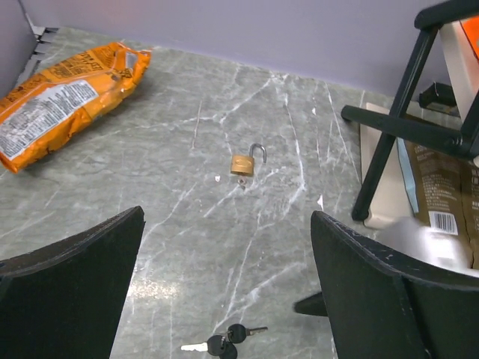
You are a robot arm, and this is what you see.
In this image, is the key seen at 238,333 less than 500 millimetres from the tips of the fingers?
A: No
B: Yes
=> B
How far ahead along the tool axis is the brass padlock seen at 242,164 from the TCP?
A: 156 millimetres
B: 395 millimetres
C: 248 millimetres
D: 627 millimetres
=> C
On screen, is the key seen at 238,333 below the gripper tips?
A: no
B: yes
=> B
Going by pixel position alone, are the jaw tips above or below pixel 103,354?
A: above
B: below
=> A
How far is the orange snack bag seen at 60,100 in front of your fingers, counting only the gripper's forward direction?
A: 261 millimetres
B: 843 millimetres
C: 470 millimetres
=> A
